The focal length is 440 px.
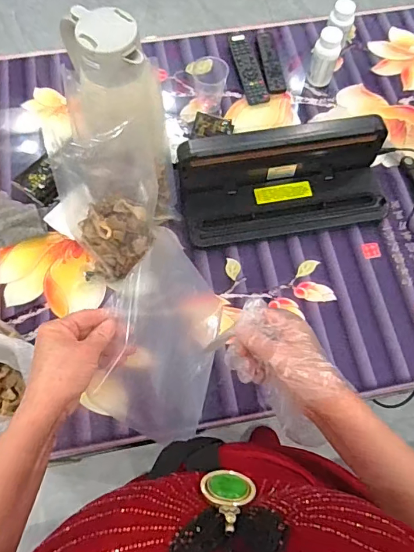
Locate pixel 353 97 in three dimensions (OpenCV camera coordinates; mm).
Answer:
(289, -352, 866)

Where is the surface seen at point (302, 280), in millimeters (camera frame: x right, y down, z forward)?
(159, 7, 732)

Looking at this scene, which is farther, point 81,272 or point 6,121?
point 6,121

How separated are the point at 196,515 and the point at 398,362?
52.4 cm

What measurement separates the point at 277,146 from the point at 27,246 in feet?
1.494

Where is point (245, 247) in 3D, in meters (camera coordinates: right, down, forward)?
(0.065, -0.049, 0.747)

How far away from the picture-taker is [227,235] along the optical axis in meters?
0.746

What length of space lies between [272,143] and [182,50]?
348mm

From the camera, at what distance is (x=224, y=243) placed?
74.6cm

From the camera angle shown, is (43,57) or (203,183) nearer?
(203,183)

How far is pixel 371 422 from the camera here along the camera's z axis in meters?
0.396

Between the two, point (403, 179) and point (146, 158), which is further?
point (403, 179)

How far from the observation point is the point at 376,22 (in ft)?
3.053

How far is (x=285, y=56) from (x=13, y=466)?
856mm

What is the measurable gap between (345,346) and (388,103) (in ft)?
1.637

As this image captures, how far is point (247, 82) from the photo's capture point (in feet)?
2.829

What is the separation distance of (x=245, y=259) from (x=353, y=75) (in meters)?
0.463

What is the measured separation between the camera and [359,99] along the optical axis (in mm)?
865

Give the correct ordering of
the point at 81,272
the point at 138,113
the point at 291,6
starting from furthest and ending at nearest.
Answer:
the point at 291,6, the point at 81,272, the point at 138,113

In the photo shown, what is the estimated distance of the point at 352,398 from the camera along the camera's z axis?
0.405 m

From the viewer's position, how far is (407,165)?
795 mm

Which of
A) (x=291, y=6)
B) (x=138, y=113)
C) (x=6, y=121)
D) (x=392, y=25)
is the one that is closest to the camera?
(x=138, y=113)

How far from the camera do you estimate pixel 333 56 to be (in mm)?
808
